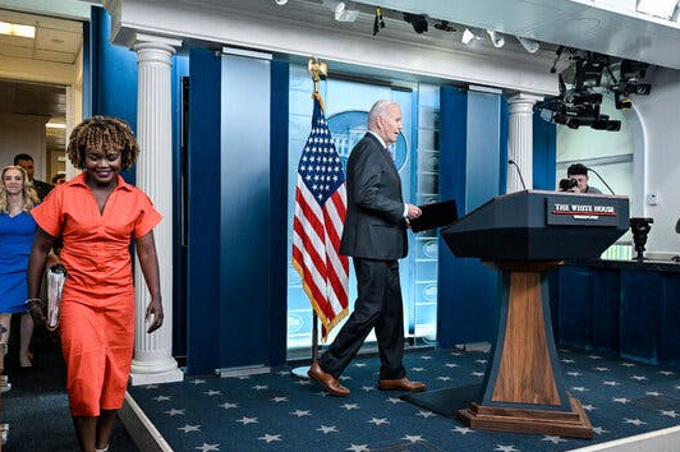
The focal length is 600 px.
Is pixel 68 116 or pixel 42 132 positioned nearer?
pixel 68 116

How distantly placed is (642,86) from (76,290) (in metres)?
5.69

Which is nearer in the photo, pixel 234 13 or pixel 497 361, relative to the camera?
pixel 497 361

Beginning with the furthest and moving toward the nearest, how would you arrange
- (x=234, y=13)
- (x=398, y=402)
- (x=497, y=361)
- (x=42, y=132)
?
(x=42, y=132) > (x=234, y=13) > (x=398, y=402) > (x=497, y=361)

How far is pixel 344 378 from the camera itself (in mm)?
3898

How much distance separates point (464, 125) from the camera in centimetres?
506

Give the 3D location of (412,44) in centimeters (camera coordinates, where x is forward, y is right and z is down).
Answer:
(473, 57, -143)

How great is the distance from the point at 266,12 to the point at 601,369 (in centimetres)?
345

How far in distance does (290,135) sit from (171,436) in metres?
2.48

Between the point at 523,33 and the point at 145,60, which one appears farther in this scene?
the point at 523,33

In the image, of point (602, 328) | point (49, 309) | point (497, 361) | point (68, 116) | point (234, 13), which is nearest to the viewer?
point (49, 309)

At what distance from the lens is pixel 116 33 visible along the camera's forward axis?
3854 millimetres

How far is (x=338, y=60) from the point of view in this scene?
14.6 ft

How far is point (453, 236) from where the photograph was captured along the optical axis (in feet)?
9.56

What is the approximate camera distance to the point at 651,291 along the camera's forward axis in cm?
456

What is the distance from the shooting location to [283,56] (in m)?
4.32

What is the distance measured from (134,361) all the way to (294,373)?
1.03 meters

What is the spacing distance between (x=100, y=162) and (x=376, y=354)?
9.87 feet

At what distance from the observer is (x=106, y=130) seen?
222cm

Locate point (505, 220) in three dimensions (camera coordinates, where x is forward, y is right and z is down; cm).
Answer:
(264, 73, -3)

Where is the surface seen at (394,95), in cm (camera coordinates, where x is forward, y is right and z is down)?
(501, 45, -109)

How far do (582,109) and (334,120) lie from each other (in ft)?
8.01

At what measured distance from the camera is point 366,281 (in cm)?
337
